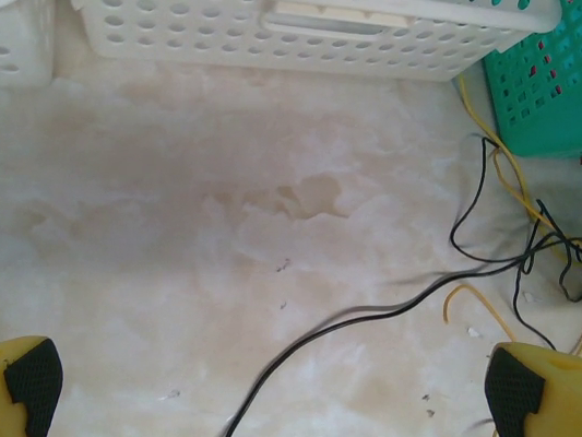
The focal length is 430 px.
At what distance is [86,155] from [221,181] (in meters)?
0.071

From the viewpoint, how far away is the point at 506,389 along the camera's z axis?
0.091 metres

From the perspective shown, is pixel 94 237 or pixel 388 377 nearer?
pixel 94 237

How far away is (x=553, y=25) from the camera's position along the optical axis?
0.751ft

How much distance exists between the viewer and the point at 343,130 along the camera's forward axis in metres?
0.270

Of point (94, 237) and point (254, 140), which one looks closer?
point (94, 237)

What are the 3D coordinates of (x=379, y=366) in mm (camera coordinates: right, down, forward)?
(49, 82, 243)

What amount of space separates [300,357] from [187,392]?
0.061 m

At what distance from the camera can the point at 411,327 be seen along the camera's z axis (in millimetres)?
255

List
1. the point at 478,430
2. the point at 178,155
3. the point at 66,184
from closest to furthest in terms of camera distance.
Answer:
the point at 66,184 → the point at 178,155 → the point at 478,430

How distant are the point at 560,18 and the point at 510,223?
128 millimetres

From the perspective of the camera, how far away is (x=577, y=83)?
9.30 inches

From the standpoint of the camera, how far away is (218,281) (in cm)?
22.5

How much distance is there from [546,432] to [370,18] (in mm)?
181

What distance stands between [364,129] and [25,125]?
0.636 ft

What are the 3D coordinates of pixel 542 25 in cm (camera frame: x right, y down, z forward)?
(13.2, -10.1, 22.7)

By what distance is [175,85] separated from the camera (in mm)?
241

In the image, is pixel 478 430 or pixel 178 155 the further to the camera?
pixel 478 430

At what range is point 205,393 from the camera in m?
0.211

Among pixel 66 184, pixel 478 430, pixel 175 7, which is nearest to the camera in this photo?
pixel 175 7

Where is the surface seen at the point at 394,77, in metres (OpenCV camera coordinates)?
(0.068, -0.093, 0.282)

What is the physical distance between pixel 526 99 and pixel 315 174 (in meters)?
0.144

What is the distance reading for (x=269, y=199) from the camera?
244 millimetres
